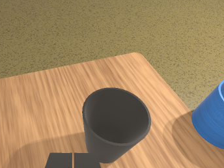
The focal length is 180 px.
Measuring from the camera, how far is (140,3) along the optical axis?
70.6 centimetres

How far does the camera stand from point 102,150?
0.776 ft

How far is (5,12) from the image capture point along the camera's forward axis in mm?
533

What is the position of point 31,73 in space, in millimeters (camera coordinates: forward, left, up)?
(384, 180, 23)

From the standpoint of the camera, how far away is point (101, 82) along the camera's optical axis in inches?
16.05

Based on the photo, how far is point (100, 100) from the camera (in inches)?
10.82

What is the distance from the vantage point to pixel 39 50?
44.3 centimetres

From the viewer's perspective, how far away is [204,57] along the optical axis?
538 millimetres

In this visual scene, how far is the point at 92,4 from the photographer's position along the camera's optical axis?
0.652 meters

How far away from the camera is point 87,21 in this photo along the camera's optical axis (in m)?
0.570
